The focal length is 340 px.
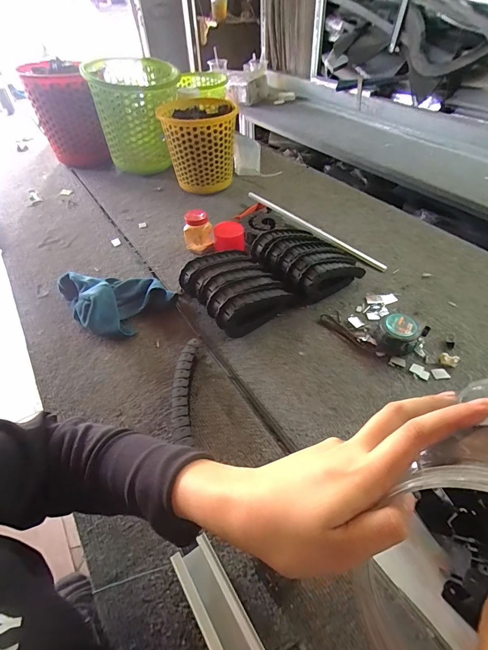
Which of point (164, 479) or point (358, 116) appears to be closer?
point (164, 479)

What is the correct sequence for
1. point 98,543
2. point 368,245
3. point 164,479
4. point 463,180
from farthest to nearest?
1. point 463,180
2. point 368,245
3. point 98,543
4. point 164,479

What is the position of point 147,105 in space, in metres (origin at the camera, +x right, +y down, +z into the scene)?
(-0.231, -0.527, 0.811)

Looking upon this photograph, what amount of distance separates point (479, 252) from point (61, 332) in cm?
84.8

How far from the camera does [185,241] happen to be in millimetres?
726

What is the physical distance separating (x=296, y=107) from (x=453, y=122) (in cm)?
79.0

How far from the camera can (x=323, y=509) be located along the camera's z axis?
0.187 m

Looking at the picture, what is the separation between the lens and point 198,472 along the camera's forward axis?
0.243m

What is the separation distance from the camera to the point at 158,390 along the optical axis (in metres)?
0.503

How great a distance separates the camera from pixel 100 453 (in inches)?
11.25

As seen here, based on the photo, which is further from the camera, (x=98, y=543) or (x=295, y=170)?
(x=295, y=170)

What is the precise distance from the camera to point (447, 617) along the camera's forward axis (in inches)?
9.75

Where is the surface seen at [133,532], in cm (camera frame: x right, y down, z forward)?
(-12.4, 23.3, 38.1)

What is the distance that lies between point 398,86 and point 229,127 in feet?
3.995

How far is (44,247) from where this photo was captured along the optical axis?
2.572ft

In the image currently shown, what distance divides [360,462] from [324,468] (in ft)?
0.069

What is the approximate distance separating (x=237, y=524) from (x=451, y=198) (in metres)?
1.316

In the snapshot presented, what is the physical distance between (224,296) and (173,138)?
48.6 centimetres

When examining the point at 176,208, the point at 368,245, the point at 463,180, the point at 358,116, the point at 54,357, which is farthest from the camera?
the point at 358,116

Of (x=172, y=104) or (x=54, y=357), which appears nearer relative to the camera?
(x=54, y=357)

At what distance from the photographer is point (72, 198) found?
921 mm

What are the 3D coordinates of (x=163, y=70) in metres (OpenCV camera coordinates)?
(-0.222, -0.698, 0.931)

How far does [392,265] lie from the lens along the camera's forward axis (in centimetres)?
68.3
